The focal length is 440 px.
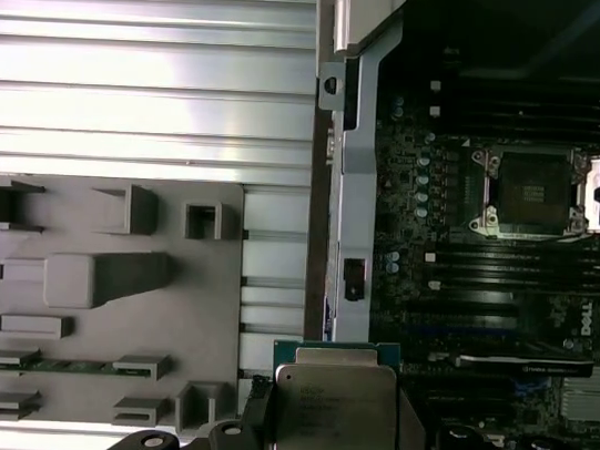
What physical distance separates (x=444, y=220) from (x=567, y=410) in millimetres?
183

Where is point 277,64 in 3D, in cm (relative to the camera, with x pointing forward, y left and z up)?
(38.3, 1.9, 13.7)

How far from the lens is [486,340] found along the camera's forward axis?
32.0 cm

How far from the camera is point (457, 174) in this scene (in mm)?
350

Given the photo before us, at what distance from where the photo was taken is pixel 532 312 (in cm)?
34.7

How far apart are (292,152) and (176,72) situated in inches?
4.78

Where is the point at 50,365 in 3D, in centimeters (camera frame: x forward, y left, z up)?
(35.5, 20.3, -11.4)

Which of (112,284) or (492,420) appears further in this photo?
(492,420)

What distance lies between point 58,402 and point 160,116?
25.9 centimetres

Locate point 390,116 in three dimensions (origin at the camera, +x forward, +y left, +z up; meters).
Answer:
(0.359, -0.074, 0.087)

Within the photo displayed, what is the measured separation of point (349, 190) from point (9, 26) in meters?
0.369

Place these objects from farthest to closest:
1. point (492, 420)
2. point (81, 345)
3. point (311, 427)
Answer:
point (81, 345) > point (492, 420) > point (311, 427)

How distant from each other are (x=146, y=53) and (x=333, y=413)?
0.351 m

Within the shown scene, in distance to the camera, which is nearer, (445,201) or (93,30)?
(445,201)

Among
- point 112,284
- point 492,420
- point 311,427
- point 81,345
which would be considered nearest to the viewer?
point 311,427

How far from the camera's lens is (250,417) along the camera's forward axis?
0.123 metres

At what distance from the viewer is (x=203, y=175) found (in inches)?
14.99

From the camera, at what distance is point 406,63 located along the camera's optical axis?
340 mm

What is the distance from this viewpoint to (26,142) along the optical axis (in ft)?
1.275

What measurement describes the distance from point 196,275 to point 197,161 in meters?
0.098

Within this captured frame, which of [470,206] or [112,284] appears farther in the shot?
[470,206]

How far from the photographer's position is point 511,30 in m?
0.287

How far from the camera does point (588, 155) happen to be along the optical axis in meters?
0.351
